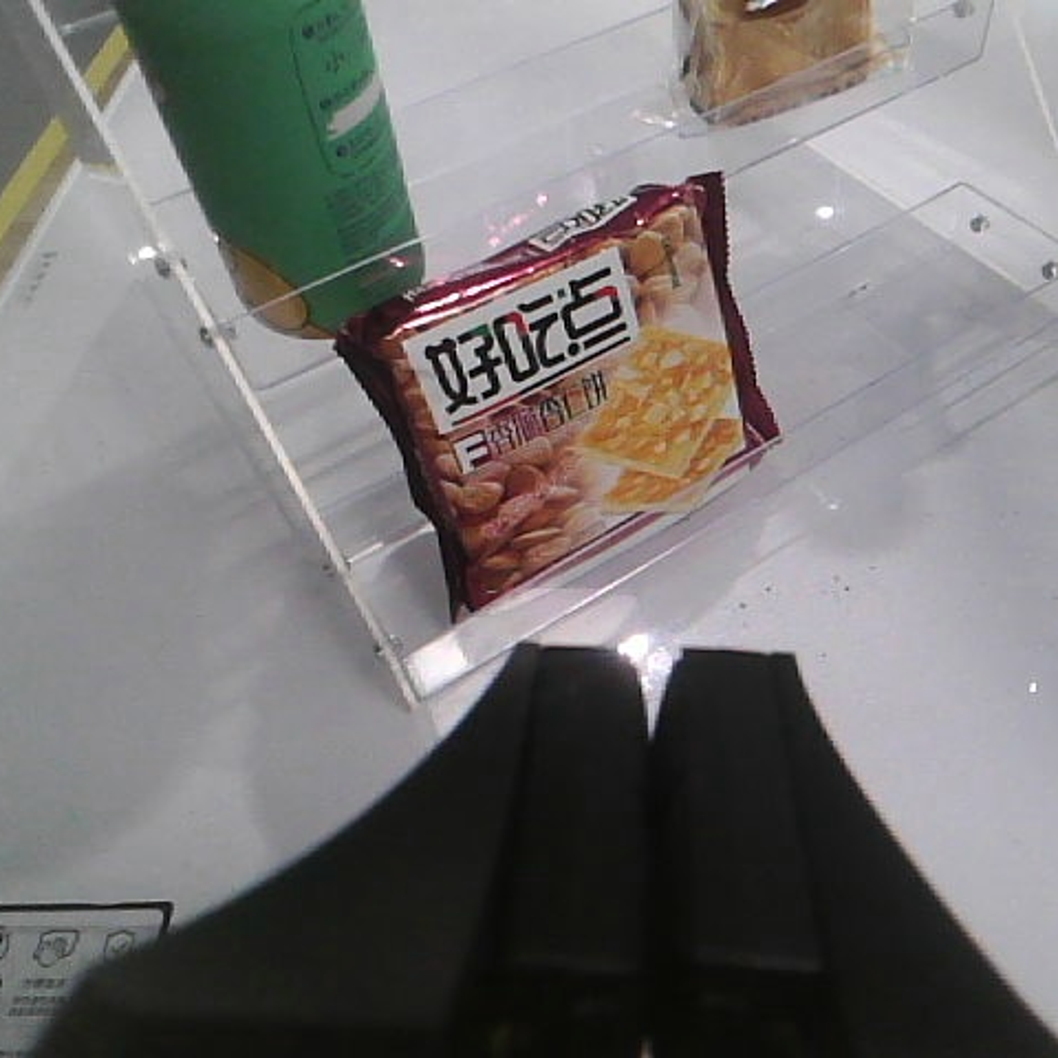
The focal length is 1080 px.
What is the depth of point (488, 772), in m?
0.087
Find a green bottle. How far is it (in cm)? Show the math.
Pixel: (265, 87)
Opposite edges: (193, 180), (384, 100)
Size in pixels = sqrt((384 - 193)**2 + (180 - 100)**2) = 207 px
Actual size ~ 6.2 cm
Distance = focal length * actual size / size in pixels = 1080 * 6.2 / 207 = 32.3 cm
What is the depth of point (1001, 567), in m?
0.420
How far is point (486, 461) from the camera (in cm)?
36.5
